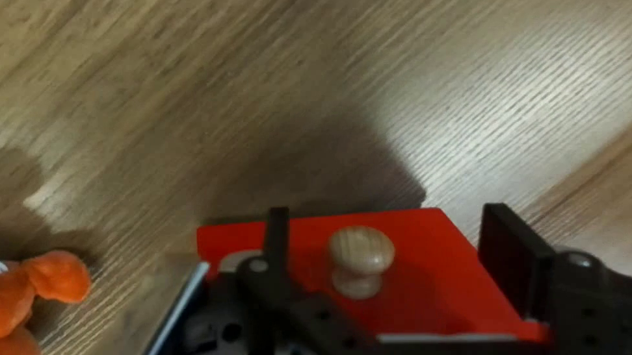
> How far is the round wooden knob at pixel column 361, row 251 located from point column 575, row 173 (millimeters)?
139
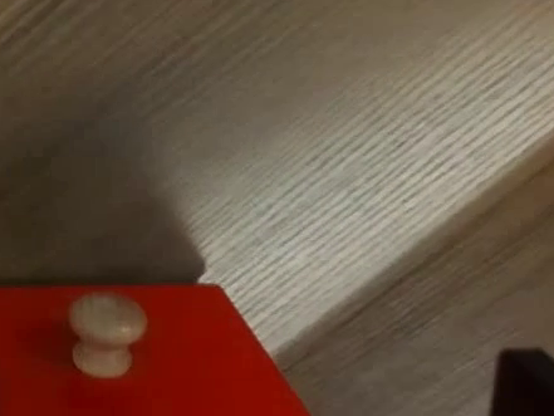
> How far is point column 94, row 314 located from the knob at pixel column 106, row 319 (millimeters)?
4
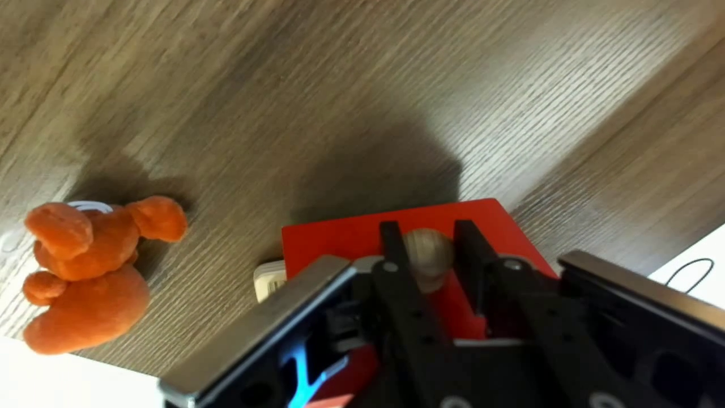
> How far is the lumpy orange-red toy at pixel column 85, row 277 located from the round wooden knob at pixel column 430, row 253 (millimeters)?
144
